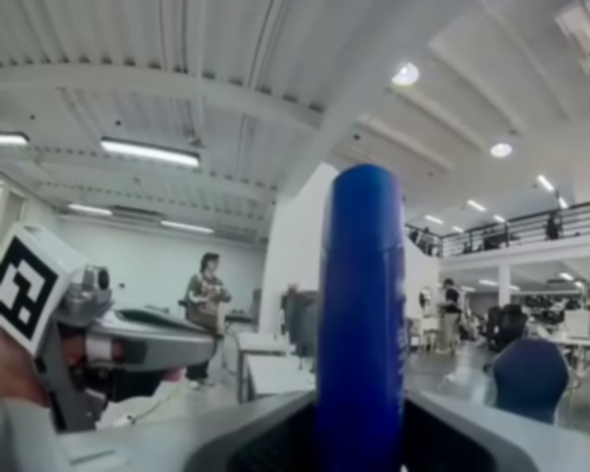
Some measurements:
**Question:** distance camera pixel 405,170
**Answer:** 7.4m.

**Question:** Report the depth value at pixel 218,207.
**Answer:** 5.1m.

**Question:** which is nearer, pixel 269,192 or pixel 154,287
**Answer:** Pixel 269,192.

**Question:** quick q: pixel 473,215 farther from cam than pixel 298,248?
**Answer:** Yes.

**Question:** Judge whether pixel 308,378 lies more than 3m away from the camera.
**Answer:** No.

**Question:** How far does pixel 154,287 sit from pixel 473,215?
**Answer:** 10.6m.

